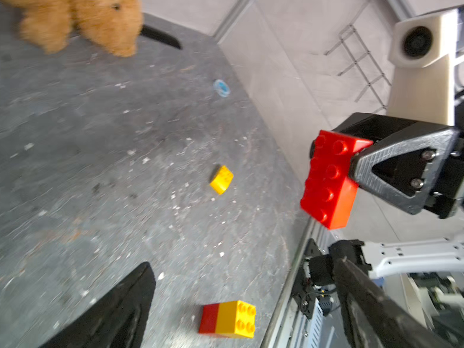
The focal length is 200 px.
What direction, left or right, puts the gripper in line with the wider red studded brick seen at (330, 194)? Right, that's it.
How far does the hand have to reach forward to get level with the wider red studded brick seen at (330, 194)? 1.8in along the approach axis.
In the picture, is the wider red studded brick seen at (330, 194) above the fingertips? Yes.
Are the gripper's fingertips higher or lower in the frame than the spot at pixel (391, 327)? In the frame, the gripper's fingertips appear higher than the spot at pixel (391, 327).
